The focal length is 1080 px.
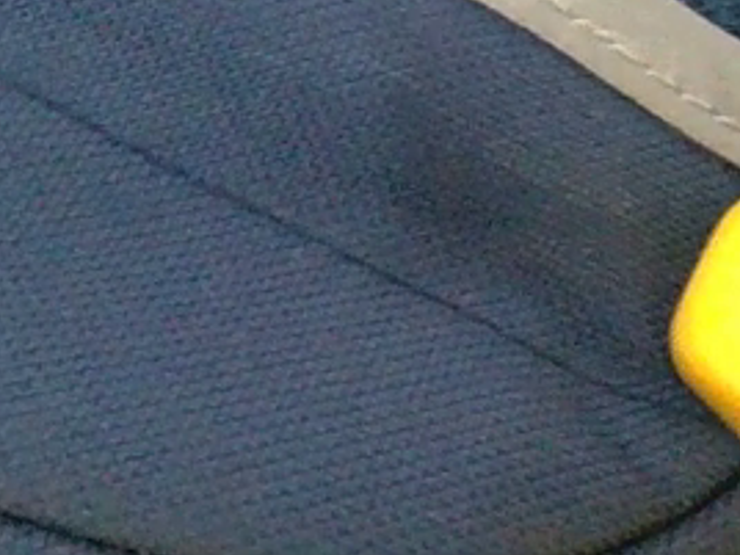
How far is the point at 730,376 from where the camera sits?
77 millimetres

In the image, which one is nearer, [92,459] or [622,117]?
[92,459]

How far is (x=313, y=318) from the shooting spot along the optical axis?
0.076m

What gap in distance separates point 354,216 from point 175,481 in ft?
0.079

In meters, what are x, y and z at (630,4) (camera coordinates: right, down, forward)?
(0.022, -0.023, 0.090)

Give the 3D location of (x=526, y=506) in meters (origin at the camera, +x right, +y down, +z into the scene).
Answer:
(0.010, 0.015, 0.072)

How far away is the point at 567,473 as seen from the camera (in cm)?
7.4

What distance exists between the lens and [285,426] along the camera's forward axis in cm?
7.1

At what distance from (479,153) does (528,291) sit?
1.1 centimetres

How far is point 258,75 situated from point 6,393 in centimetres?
3.0

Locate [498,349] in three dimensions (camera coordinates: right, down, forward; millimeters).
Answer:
(9, 5, 79)

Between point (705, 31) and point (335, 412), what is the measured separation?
4.6 centimetres

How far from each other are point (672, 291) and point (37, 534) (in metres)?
0.051

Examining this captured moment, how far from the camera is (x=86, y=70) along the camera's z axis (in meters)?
0.078

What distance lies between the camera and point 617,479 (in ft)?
0.248

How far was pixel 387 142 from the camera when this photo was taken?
0.267 feet

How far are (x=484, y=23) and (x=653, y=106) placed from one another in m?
0.016

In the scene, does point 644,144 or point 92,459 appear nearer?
point 92,459

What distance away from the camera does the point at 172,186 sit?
0.078 m

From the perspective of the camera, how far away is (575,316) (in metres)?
0.083
